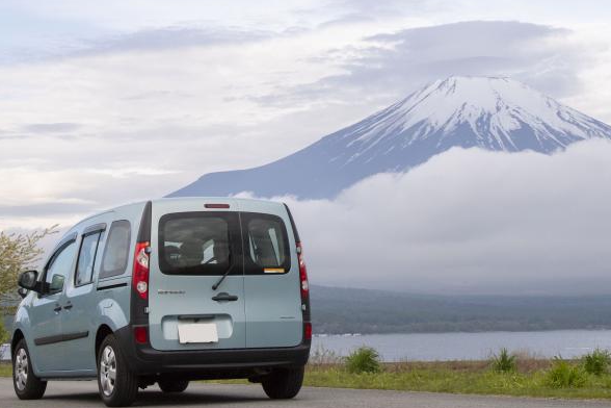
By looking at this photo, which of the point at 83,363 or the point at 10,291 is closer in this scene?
the point at 83,363

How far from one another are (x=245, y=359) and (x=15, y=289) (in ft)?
74.8

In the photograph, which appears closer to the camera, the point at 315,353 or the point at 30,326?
the point at 30,326

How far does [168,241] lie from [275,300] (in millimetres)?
1425

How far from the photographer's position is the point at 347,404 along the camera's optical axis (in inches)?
528

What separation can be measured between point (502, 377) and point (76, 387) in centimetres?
652

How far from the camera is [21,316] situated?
647 inches

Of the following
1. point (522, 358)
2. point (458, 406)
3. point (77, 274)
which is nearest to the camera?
point (458, 406)

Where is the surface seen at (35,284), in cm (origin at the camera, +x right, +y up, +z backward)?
(-337, -100, -1566)

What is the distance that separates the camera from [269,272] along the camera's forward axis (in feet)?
46.3

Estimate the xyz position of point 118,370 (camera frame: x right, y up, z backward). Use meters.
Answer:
(-2.02, -1.79, -13.61)

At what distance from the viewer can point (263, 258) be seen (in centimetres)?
1413

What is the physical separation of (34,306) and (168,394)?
2055 mm

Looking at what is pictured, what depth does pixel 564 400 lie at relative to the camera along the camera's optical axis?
13.5 metres

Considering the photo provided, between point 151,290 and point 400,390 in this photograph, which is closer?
point 151,290

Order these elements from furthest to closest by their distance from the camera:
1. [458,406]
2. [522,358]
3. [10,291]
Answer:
[10,291] → [522,358] → [458,406]

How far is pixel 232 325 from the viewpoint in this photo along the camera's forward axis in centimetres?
1376

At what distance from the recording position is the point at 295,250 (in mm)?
14354

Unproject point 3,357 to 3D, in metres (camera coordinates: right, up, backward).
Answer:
(-8.77, -4.44, -36.54)

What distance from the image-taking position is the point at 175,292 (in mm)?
13554

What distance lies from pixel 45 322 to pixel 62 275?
646 millimetres

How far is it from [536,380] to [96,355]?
19.3 ft

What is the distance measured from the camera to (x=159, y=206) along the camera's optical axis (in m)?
13.7
